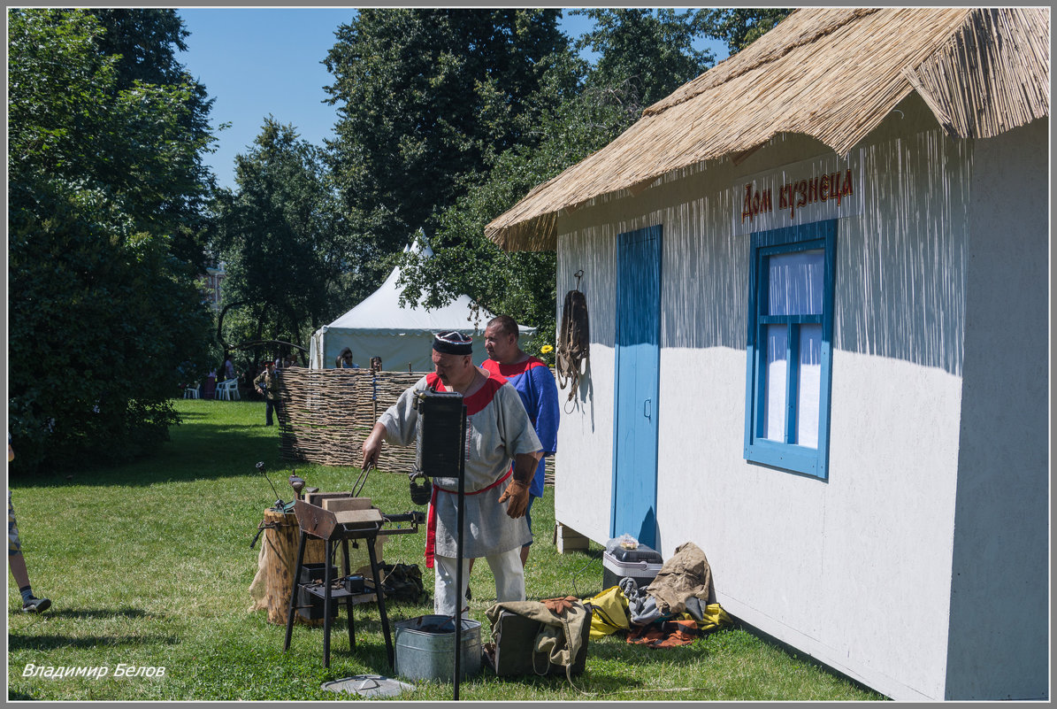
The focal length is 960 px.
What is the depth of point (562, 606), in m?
5.672
